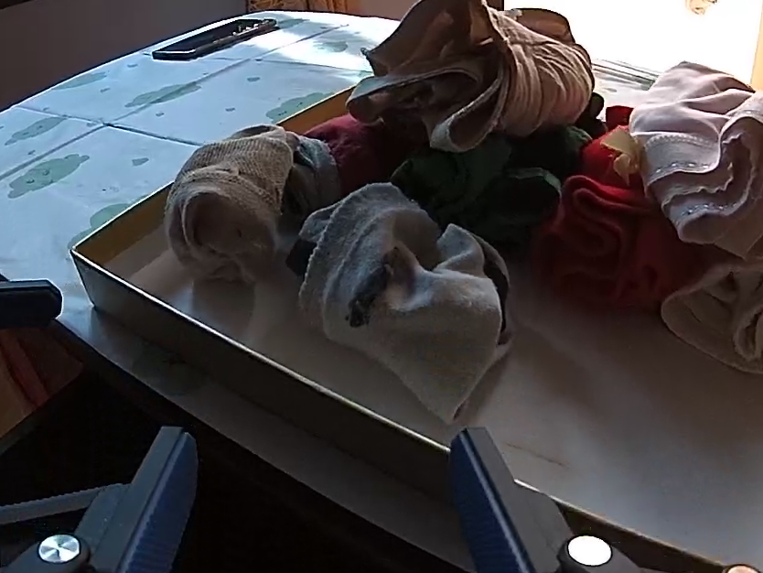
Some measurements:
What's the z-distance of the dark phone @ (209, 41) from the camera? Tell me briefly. It's 60.9 centimeters away.
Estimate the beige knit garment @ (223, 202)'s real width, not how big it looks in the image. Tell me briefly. It measures about 4.8 centimeters.
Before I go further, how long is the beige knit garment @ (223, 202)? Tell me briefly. My estimate is 6.8 centimeters.
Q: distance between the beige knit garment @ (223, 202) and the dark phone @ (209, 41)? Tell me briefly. Straight line: 47.0 centimeters.
